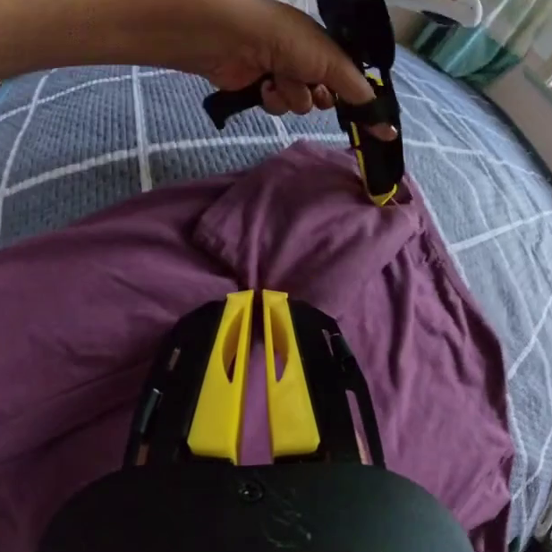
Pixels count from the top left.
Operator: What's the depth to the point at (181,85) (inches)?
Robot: 11.3 inches.
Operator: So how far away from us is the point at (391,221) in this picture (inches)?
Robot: 9.4 inches.
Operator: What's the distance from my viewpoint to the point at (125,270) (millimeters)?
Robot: 164 millimeters.
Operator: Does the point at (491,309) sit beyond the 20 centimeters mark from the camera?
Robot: Yep.
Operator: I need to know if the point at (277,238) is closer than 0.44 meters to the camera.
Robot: Yep.
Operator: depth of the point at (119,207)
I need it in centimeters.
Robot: 18.9 centimeters.
